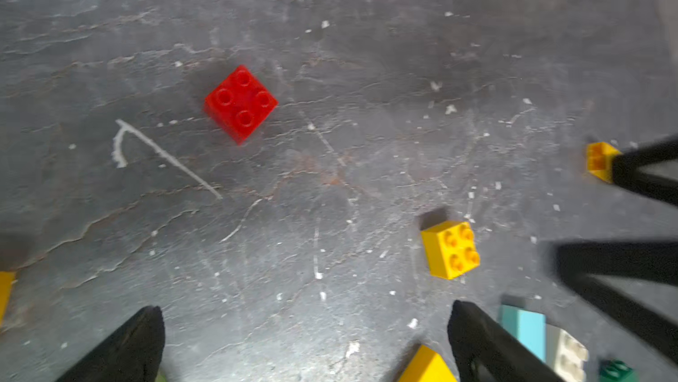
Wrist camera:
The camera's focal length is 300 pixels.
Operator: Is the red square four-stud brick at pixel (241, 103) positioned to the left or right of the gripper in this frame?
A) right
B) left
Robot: B
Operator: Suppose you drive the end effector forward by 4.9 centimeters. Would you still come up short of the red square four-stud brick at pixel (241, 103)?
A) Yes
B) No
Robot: A
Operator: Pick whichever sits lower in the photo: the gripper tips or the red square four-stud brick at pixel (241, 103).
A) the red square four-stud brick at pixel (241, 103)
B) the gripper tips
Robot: B
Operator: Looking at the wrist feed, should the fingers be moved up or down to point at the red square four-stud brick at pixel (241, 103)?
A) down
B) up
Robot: B
